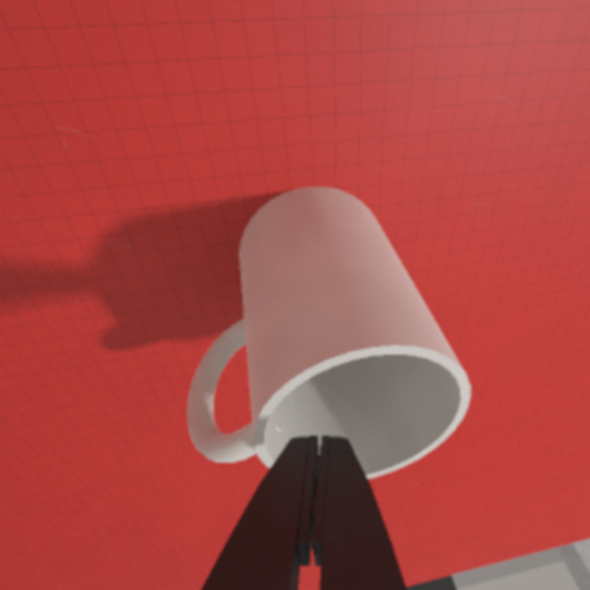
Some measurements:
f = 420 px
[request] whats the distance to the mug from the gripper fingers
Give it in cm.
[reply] around 3.4 cm
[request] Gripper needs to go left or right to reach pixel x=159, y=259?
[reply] left
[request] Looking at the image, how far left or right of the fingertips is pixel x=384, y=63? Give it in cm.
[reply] right: 1.8 cm
